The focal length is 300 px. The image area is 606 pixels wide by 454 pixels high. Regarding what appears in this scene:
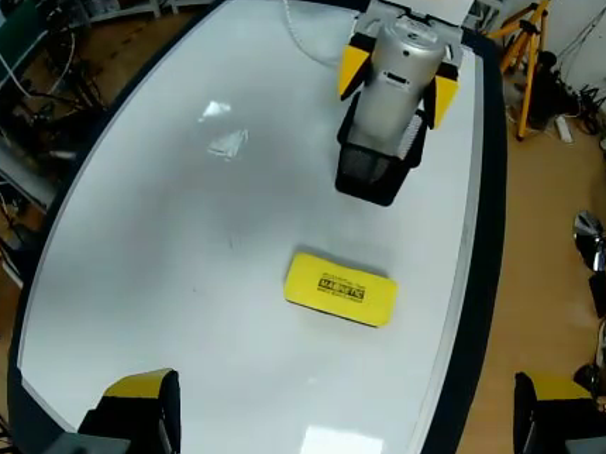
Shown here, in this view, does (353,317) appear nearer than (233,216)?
Yes

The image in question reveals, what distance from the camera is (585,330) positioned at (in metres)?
0.93

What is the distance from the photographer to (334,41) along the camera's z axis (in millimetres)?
461

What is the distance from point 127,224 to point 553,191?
185.8cm

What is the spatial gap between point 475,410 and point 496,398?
0.11 metres

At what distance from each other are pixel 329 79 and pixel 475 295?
37.2 cm

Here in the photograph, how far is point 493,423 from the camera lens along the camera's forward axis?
84.7 cm

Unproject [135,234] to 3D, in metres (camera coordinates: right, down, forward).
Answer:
(-0.217, 0.006, 0.341)

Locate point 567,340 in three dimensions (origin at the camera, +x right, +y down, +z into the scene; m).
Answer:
(1.265, 0.540, 0.934)

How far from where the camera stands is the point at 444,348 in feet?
0.92

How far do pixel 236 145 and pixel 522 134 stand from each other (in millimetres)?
1658

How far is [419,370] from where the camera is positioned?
0.895 ft

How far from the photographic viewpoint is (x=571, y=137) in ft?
4.49

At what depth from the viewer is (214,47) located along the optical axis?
0.47 metres

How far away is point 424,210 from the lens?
0.34 m

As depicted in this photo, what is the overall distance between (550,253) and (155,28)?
120.57 inches

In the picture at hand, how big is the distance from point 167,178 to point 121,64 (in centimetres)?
207.2

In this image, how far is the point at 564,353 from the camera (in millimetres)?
913

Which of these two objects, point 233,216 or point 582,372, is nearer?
point 233,216

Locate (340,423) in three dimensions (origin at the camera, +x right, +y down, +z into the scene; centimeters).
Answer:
(3.2, 20.2, 25.7)

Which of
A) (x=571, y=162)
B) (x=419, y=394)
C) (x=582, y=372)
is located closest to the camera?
(x=419, y=394)

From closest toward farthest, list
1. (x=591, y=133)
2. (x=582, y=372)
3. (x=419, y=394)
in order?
1. (x=419, y=394)
2. (x=582, y=372)
3. (x=591, y=133)

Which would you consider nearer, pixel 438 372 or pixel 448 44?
pixel 448 44
